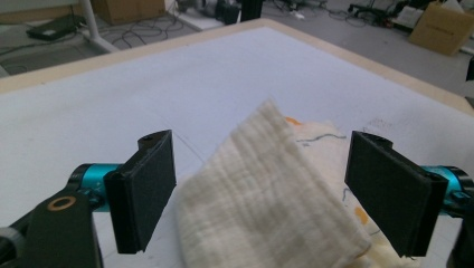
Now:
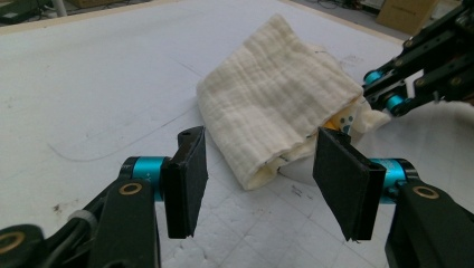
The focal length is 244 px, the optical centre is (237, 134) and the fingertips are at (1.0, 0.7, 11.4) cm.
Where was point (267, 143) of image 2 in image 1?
out of view
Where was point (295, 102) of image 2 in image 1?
[284, 237]
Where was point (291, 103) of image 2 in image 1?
[279, 236]
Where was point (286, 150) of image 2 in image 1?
out of view
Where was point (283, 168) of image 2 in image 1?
out of view
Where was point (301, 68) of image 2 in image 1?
[292, 185]
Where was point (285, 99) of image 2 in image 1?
[273, 228]
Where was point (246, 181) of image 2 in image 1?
out of view
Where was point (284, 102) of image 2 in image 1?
[272, 230]
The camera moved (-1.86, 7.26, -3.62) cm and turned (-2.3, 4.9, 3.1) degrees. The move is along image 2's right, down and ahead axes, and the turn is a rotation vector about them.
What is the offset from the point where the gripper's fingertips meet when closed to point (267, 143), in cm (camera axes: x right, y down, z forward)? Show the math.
Match in image 1: out of view, so can't triangulate
Depth ≈ 16.2 cm
Right of the camera = (x - centre x) · depth / focal length = (267 - 237) · 16.2 / 244 = 2.0 cm
Down from the camera = (y - centre y) · depth / focal length = (143 - 134) · 16.2 / 244 = 0.6 cm
Offset = (right, down, depth) - fingertips = (2.0, 0.6, 16.2) - (1.0, 0.7, 11.4) = (1.0, -0.1, 4.8) cm
Between the fingers? no
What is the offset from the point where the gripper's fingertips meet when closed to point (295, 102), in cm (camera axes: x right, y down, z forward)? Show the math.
Match in image 1: (284, 237)
Lens distortion: small
With the camera's turn undone = (284, 237) rotated by (2.3, -4.9, -3.1) degrees = (267, 222)
Shift in y = 222 - 102 = 120 px
Pixels from centre = 222 - 134 = 88 px
Depth = (focal length · move down - pixels from centre · move ahead) / shift = (244 · 7.26 - 88 · (-3.62)) / 120 = (1771.44 - (-318.56)) / 120 = 2090 / 120 = 17.4 cm
Right of the camera = (x - centre x) · depth / focal length = (295 - 237) · 17.4 / 244 = 4.1 cm
Down from the camera = (y - centre y) · depth / focal length = (102 - 134) · 17.4 / 244 = -2.3 cm
Offset = (right, down, depth) - fingertips = (4.1, -2.3, 17.4) - (1.0, 0.7, 11.4) = (3.1, -3.0, 6.0) cm
Between the fingers? no
